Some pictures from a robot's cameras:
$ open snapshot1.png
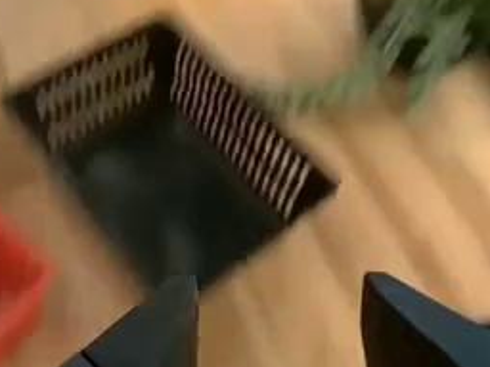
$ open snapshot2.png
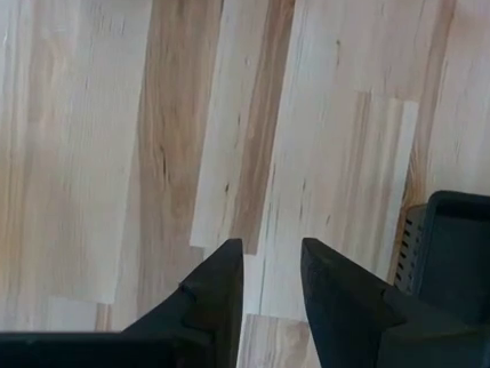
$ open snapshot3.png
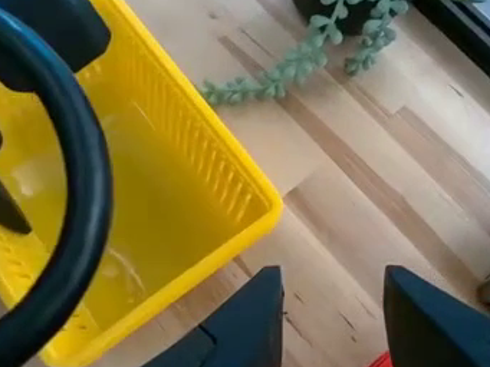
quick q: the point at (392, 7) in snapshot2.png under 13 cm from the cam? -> nope
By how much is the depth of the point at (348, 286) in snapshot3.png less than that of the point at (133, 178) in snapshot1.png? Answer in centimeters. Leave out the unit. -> 10.5
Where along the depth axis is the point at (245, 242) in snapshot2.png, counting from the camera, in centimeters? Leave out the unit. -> 24.1
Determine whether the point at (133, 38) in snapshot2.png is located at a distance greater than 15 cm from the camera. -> yep
